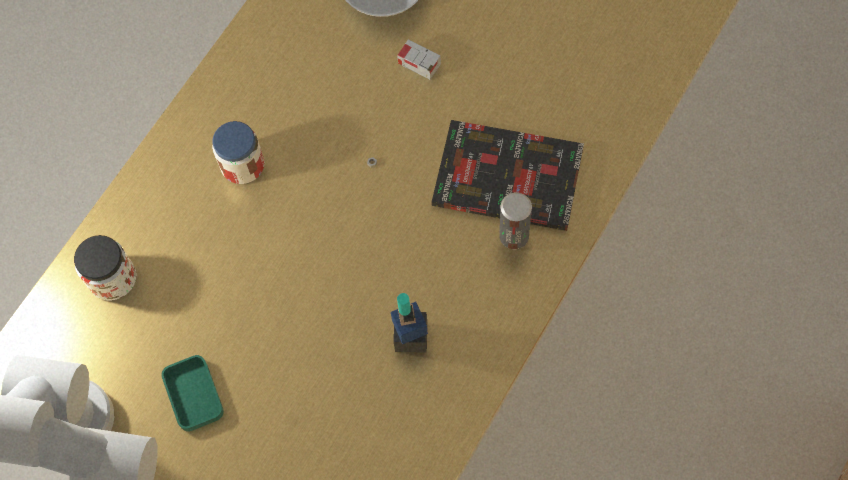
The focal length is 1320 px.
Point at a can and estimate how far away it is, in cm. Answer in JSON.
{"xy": [515, 220], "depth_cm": 223.3}
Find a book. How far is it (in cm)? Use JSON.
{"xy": [506, 169], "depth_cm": 239.6}
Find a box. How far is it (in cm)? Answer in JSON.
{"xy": [419, 59], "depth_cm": 247.3}
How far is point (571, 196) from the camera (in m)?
2.371
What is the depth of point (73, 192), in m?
3.358
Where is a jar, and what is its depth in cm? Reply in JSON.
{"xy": [104, 267], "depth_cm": 225.4}
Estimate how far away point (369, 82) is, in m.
2.495
